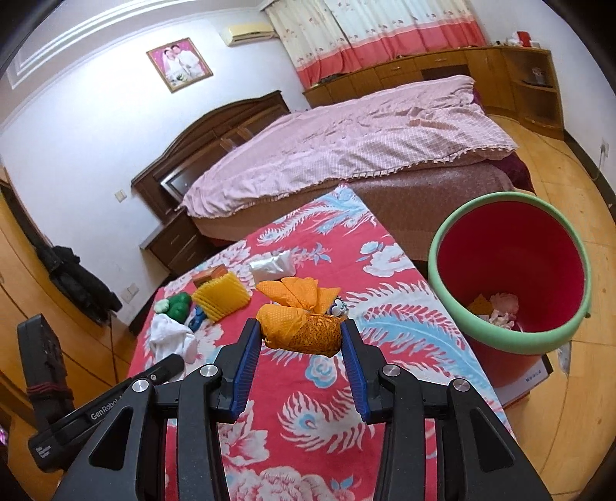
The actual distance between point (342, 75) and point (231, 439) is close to 342 cm.
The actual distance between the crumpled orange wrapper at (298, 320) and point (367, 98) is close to 216 cm.
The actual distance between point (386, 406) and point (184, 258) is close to 187 cm.
